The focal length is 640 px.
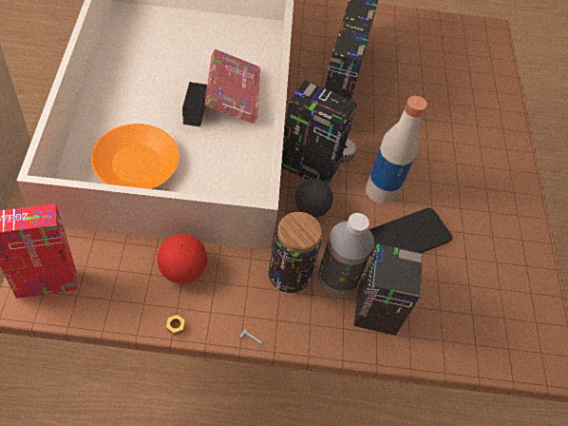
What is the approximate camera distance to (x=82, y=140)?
3.834 ft

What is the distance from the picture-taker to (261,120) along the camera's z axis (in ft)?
4.083

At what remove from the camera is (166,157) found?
3.791 ft

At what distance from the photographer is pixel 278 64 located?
133.7cm

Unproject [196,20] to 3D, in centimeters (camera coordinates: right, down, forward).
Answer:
(-19.1, -41.9, 138.6)

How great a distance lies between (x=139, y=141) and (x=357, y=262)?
1.555 feet

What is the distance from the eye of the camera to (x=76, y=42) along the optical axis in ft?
3.769

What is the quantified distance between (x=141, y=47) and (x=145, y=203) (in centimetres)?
47.1

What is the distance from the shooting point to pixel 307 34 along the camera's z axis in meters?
1.403

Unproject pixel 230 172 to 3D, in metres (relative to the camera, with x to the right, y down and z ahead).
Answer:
(-0.098, -0.073, 1.165)

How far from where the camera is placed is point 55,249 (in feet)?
2.952

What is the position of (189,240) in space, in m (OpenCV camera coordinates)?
(-0.147, 0.042, 0.999)

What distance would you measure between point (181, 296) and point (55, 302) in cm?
19.4

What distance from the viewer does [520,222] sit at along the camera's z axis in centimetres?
118.0

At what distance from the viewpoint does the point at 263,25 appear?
1.401 metres
